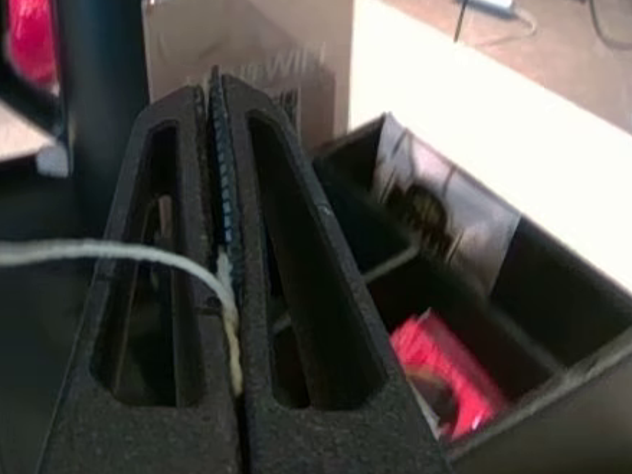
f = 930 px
**Question:** Relative to the camera, is the surface at <628, 147> nearer than the surface at <229, 36>?
**Answer:** No

**Question:** What's the range from the camera to the surface at <477, 238>? [cm] Just the number.
**Answer:** 38.1

**Question:** closer to camera: the surface at <77, 3> or the surface at <429, 262>?
**Answer:** surface at <429, 262>

**Question:** Please estimate how far the surface at <429, 262> lies from the surface at <287, 39>. [cm] Just the number.
**Answer:** 12.3

**Question:** Is the surface at <455, 16> at less than 130 centimeters from the camera?
**Answer:** No

**Question:** How far is the surface at <287, 39> from me, looking through this camera? [cm] Just the number.
**Answer:** 41.8

